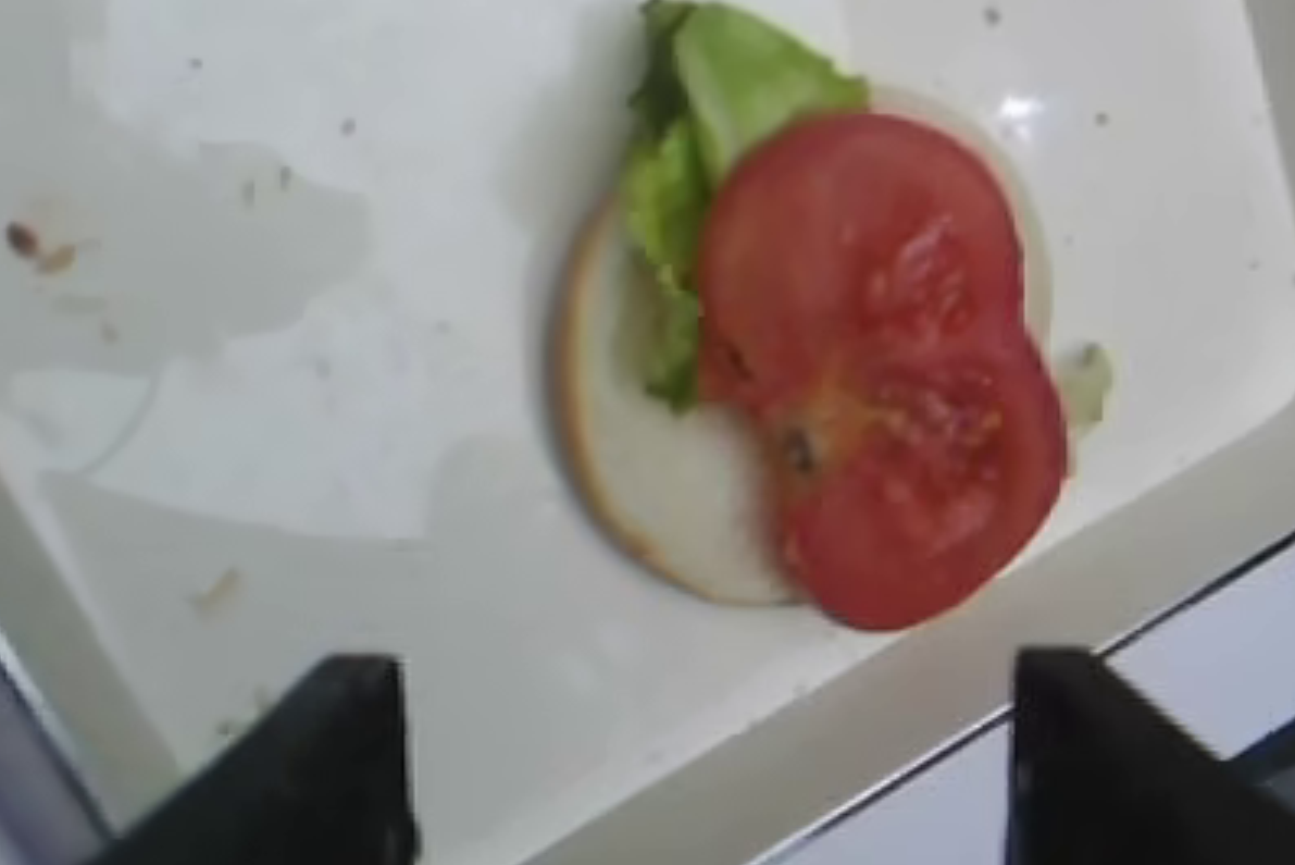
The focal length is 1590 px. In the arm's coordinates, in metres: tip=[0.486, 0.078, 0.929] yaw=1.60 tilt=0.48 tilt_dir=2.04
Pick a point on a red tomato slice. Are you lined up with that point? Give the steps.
Red tomato slice: pixel (862, 262)
Spot straight below the gripper: (305, 428)
Gap right in the image ≈ 0.080 m
Gap up in the image ≈ 0.026 m
Image right, in the arm's axes = (cos(yaw), sin(yaw)) = (cos(1.60), sin(1.60)) = (-0.029, 1.000)
Image up, in the arm's axes = (-sin(yaw), cos(yaw)) = (-1.000, -0.029)
Move = gap right × image right + gap up × image up = 0.080 × (-0.029, 1.000) + 0.026 × (-1.000, -0.029) = (-0.028, 0.079) m
Goal = tip + move = (0.486, 0.078) + (-0.028, 0.079) = (0.458, 0.157) m
Length of the move = √((-0.028)² + 0.079²) = 0.084 m
Lined up (within 0.02 m)? 0.084 ≥ 0.02, so no
